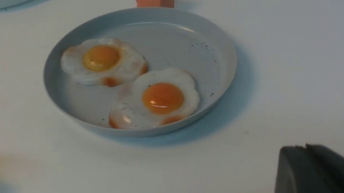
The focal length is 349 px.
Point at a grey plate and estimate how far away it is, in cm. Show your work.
Pixel: (218, 43)
Endpoints: (43, 72), (236, 72)
Size in pixels = 236 − 43 = 193 px
Physical size ≈ 18.2 cm
Distance = focal length × physical size ÷ size in pixels = 349 × 18.2 ÷ 193 = 32.9 cm
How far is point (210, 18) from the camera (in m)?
0.416
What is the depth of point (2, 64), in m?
0.376
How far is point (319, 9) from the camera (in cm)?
41.1
